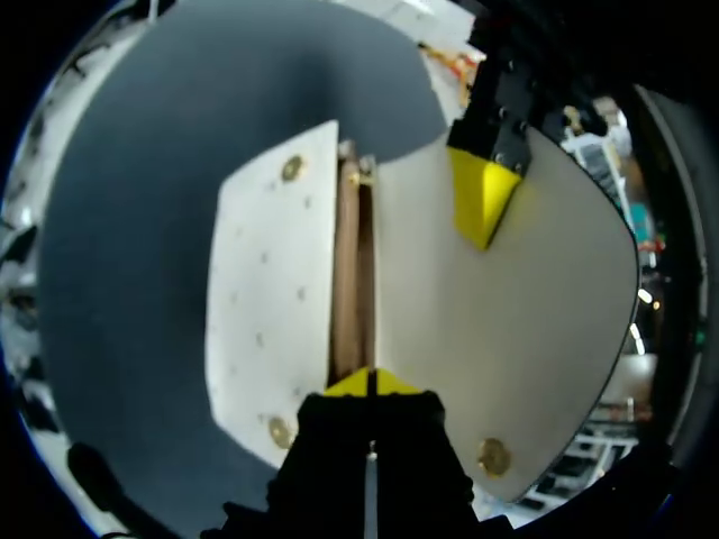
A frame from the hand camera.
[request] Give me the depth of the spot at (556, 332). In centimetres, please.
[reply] 6.5 cm.
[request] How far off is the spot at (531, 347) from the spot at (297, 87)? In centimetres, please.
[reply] 38.0 cm.
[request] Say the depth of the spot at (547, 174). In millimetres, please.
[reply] 67 mm.
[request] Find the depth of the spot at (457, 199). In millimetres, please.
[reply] 97 mm.
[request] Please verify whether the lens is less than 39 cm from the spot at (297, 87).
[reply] Yes.
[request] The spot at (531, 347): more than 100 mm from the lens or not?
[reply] No.
